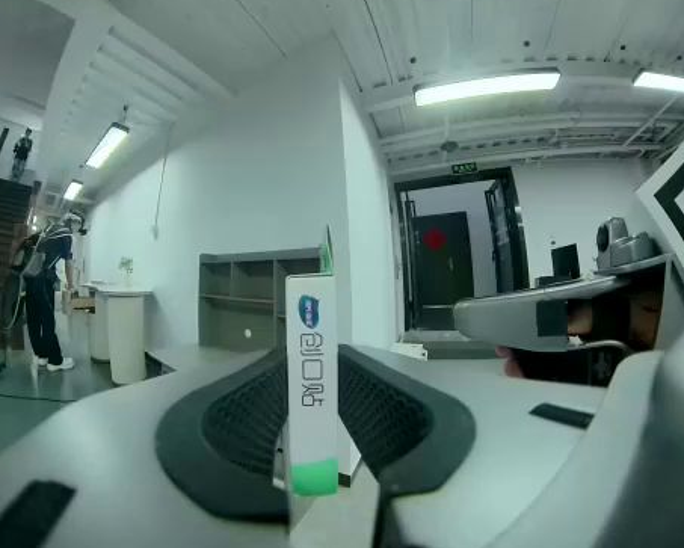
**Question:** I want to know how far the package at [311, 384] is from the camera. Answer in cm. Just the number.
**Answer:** 10.2

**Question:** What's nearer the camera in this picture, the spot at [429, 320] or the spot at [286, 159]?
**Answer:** spot at [286, 159]

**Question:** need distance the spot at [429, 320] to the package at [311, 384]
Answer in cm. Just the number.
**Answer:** 424.2

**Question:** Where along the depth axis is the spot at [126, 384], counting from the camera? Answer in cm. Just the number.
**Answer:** 112.2

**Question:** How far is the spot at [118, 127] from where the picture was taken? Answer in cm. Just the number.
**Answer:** 110.3

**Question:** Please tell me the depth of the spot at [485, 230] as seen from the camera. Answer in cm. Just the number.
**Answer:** 384.7

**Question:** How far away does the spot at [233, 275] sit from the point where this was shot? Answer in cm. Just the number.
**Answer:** 111.4

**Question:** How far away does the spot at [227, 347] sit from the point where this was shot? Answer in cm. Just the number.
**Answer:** 124.6

